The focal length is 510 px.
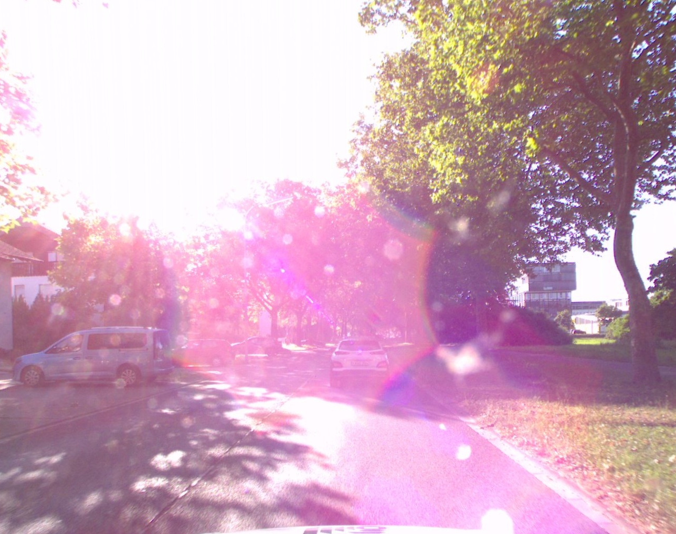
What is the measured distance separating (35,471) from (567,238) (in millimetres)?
23357

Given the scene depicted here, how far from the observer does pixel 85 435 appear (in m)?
7.88

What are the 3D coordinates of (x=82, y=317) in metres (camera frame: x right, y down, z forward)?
(-14.06, 2.80, 27.87)

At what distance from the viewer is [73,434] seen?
25.9 feet

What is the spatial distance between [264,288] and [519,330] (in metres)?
30.5

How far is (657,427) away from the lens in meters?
6.73

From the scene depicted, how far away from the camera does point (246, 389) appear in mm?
14702

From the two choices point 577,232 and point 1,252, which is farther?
point 1,252

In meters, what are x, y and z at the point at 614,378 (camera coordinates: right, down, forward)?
(7.23, 2.89, 13.04)

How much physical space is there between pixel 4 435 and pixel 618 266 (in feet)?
41.6

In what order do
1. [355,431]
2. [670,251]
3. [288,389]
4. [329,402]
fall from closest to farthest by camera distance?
[355,431], [329,402], [288,389], [670,251]

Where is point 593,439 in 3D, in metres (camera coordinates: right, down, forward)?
(3.21, 2.14, 6.18)

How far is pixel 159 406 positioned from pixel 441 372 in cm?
980

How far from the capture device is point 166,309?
38378 mm

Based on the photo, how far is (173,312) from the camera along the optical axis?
3852cm

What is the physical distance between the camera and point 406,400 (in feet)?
38.6

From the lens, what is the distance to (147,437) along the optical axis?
302 inches

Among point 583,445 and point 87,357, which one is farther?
point 87,357

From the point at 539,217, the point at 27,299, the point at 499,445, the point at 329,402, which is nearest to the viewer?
the point at 499,445

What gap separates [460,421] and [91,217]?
13.8m

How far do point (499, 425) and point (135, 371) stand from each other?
11.6m

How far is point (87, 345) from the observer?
15556 millimetres

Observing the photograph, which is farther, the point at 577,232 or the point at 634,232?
the point at 577,232
